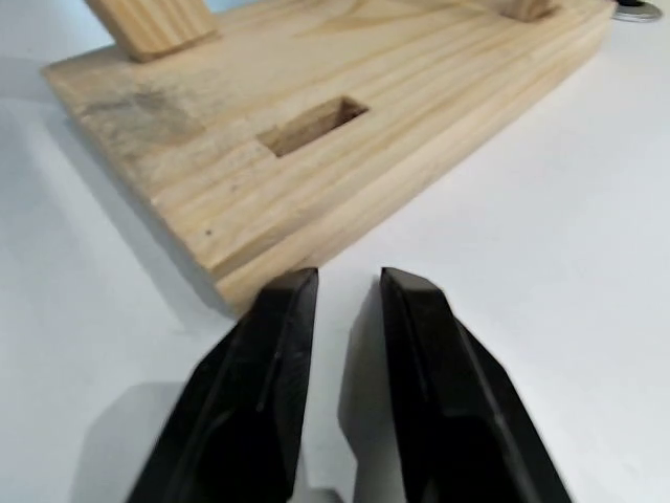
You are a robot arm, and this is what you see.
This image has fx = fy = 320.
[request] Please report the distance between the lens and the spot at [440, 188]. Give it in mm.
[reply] About 132 mm.
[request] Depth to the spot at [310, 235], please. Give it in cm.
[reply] It's about 9.8 cm away.
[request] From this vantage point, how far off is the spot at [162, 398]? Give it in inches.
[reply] Looks like 3.4 in.
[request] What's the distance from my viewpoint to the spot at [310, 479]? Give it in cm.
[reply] 7.5 cm from the camera.
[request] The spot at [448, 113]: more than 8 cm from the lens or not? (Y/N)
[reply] Y.
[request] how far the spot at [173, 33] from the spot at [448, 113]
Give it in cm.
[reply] They're about 12.9 cm apart.
